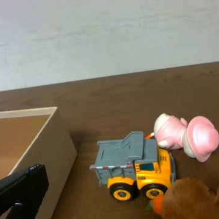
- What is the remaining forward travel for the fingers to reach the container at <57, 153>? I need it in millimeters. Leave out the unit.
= 155
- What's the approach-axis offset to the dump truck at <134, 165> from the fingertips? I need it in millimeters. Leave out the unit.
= 110
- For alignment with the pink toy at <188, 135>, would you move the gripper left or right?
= right
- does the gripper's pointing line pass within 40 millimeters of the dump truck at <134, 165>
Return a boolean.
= False
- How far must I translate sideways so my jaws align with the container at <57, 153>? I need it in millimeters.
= left by 115
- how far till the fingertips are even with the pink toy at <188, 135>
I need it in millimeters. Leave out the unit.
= 166
